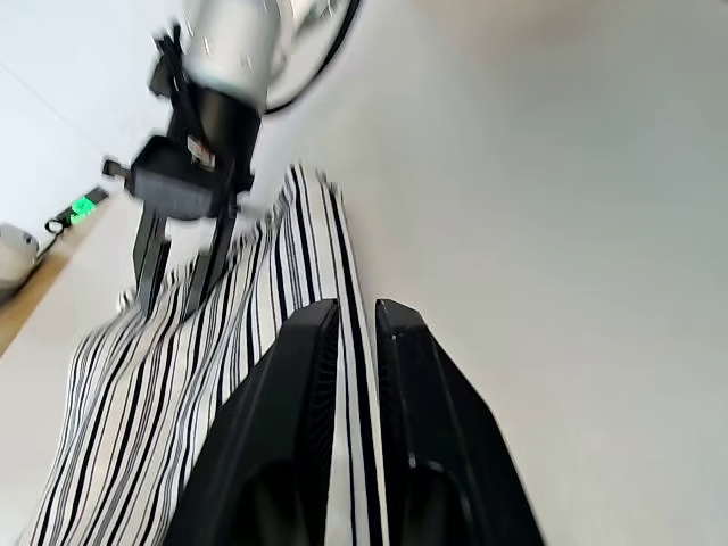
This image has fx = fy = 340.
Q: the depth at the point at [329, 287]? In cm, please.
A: 17.9 cm
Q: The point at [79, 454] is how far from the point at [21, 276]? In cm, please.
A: 57.5 cm
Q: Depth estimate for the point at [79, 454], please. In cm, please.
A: 20.8 cm
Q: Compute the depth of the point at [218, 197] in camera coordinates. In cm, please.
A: 20.7 cm
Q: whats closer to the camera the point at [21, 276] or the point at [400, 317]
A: the point at [400, 317]
